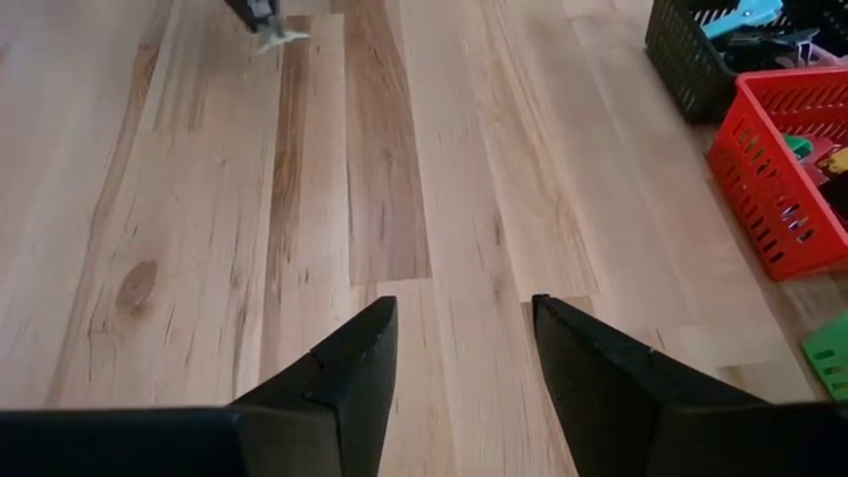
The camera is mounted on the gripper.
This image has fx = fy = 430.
Which way is the red basket seen at [790, 101], left or right of the gripper jaws? Tell me briefly.
For the red basket seen at [790, 101], it's right.
Along the gripper's pointing direction, how far is the fingertip plane from the red basket seen at [790, 101]? A rough figure will do. Tell me briefly.
The red basket seen at [790, 101]: 0.16 m.
Teleop check: in the wrist view, should I jog up or down to line up with the red basket seen at [790, 101], and how far? A rough figure will do. Tell me briefly.
That's 0.04 m up, gripper frame.
